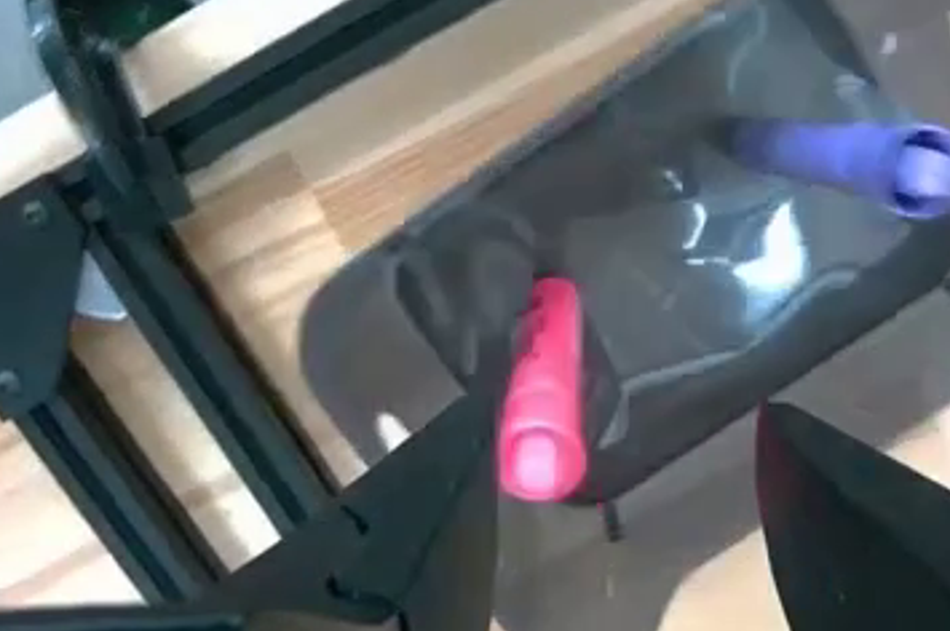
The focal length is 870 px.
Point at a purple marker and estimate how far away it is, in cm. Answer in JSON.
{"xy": [895, 161], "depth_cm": 17.3}
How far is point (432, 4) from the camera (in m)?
0.26
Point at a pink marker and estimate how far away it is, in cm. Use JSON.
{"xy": [544, 455], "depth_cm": 18.3}
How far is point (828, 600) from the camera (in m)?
0.09
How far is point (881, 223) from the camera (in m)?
0.30
